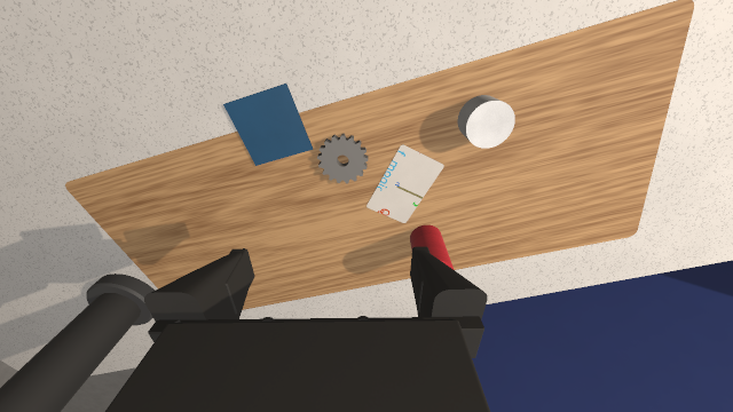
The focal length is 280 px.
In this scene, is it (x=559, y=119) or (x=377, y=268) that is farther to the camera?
(x=377, y=268)

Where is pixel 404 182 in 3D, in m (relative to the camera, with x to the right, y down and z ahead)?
(0.043, -0.026, 0.314)

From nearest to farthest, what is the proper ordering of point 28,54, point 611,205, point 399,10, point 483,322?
1. point 399,10
2. point 28,54
3. point 611,205
4. point 483,322

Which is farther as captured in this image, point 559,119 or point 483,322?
point 483,322

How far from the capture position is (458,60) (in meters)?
0.252

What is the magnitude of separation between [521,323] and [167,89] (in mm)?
732

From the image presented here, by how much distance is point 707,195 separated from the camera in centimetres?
31.7

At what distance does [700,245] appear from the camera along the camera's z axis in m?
0.353

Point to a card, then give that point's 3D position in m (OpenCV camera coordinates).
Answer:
[404,184], at (0.043, -0.024, 0.315)

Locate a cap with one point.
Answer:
[486, 121]

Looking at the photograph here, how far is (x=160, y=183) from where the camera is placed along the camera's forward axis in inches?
12.62

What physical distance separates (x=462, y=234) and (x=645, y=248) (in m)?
0.239

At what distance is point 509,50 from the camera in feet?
0.812

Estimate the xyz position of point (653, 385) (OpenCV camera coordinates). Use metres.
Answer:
(0.474, 0.296, 0.460)

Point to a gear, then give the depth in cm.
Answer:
[346, 150], 28.7 cm

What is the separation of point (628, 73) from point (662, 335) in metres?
0.540

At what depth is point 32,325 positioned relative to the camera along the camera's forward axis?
45.9 centimetres

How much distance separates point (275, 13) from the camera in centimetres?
23.7

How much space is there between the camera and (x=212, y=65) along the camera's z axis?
0.258 metres

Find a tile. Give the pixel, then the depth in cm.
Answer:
(269, 125), 28.2 cm

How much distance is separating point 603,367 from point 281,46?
2.325ft
